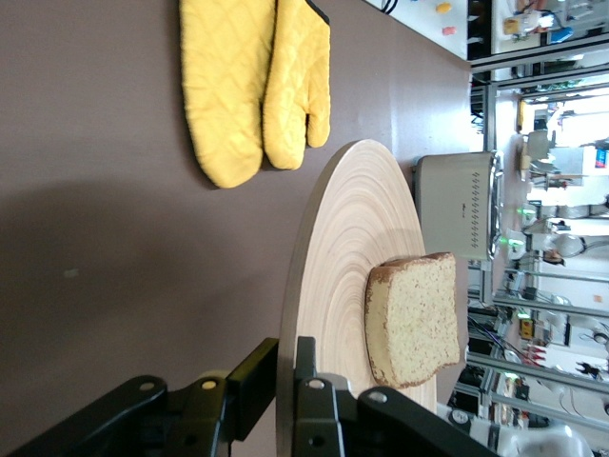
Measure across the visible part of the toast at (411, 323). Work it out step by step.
Physical size ~ 10.4 cm
Endpoints: (409, 257), (413, 385)
Apparent size = sqrt((413 - 409)**2 + (385 - 257)**2) = 128 px
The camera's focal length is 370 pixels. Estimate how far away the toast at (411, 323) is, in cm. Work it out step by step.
Depth = focal length * physical size / apparent size = 370 * 10.4 / 128 = 30.1 cm
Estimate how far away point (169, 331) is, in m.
0.347
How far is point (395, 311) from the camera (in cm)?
28.0
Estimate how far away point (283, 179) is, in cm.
47.5
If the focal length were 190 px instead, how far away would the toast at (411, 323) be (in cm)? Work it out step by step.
Depth = focal length * physical size / apparent size = 190 * 10.4 / 128 = 15.4 cm
